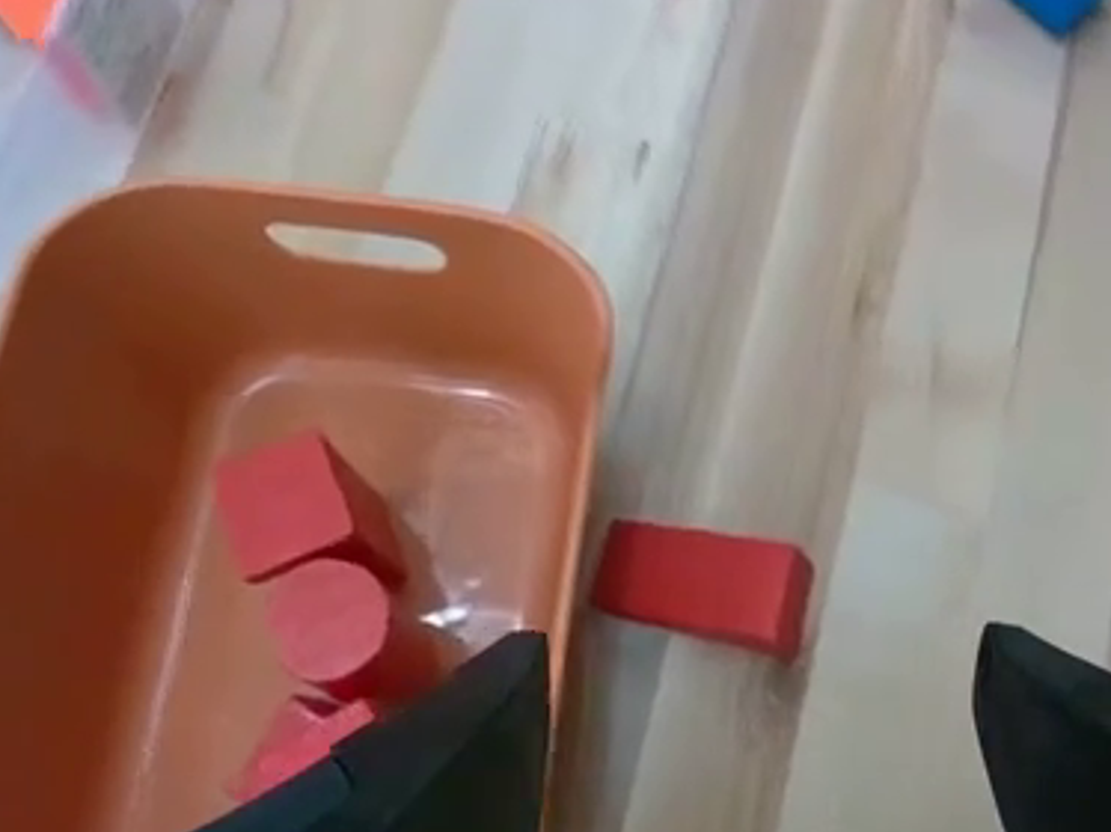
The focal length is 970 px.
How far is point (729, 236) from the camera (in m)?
0.325
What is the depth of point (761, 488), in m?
0.304
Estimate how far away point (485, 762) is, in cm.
8.1
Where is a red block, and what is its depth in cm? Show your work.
Position in the image: (711, 586)
Edge pixels: (605, 554), (806, 607)
Apparent size = sqrt((806 - 605)^2 + (607 - 554)^2) = 208 px
Actual size: about 6.2 cm
Depth = focal length * actual size / apparent size = 970 * 6.2 / 208 = 28.9 cm
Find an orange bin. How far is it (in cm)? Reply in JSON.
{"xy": [84, 693], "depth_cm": 25.9}
